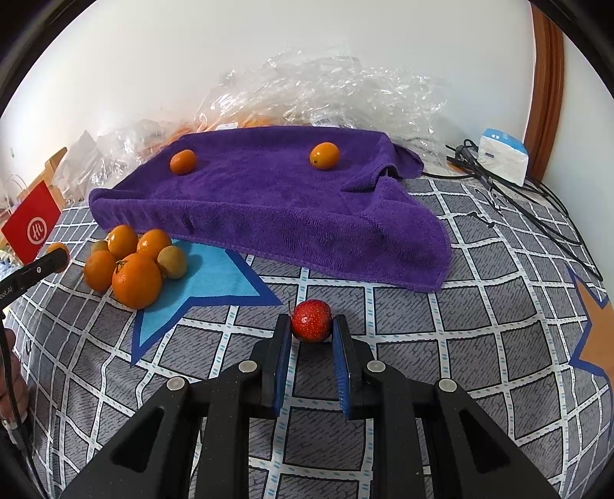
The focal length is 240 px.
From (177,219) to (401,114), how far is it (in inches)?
14.25

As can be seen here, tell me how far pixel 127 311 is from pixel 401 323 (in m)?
0.198

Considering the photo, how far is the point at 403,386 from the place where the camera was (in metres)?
0.062

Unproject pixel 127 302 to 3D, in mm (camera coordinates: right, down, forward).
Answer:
(-132, 29, 129)

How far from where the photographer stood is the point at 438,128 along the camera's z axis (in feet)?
1.026

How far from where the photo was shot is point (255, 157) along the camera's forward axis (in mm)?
296

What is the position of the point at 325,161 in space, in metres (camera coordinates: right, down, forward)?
(0.015, -0.110, 0.243)

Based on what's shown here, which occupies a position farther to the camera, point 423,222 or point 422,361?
point 423,222

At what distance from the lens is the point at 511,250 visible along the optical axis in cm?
14.4

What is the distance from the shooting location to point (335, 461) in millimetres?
80

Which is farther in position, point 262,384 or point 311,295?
point 311,295

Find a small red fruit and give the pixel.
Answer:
[311, 320]

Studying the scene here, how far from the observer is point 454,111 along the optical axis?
34.0 centimetres

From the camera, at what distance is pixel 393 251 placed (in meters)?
0.138

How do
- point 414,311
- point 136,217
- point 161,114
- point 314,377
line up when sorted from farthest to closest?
1. point 161,114
2. point 136,217
3. point 414,311
4. point 314,377

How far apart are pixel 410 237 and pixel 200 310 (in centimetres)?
14.3

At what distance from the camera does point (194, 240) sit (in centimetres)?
18.6

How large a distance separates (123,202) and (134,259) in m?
0.107

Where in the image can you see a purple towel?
(268, 200)
